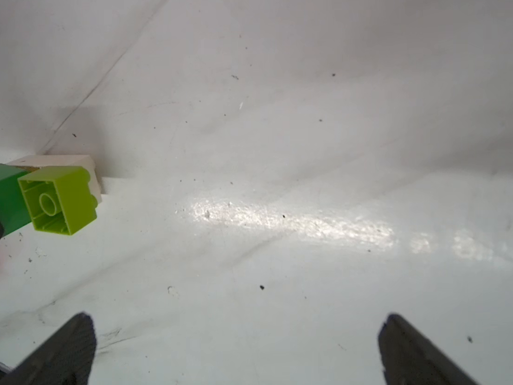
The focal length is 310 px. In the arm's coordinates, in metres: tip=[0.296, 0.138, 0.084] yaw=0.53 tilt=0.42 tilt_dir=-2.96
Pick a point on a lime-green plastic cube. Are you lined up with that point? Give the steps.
Lime-green plastic cube: at (61, 202)
Where the gripper would land: (294, 219)
Error right in the image ≈ -0.116 m
Error up in the image ≈ 0.003 m
Image right, in the arm's axes = (cos(yaw), sin(yaw)) = (cos(0.53), sin(0.53)) = (0.863, 0.506)
Image up, in the arm's axes = (-sin(yaw), cos(yaw)) = (-0.506, 0.863)
Move = error right · image right + error up · image up = -0.116 · (0.863, 0.506) + 0.003 · (-0.506, 0.863) = (-0.102, -0.056) m
New position = tip + move = (0.296, 0.138) + (-0.102, -0.056) = (0.194, 0.082) m
Distance to move = √((-0.102)² + (-0.056)²) = 0.116 m
Lined up (within 0.02 m)? 0.116 ≥ 0.02, so no
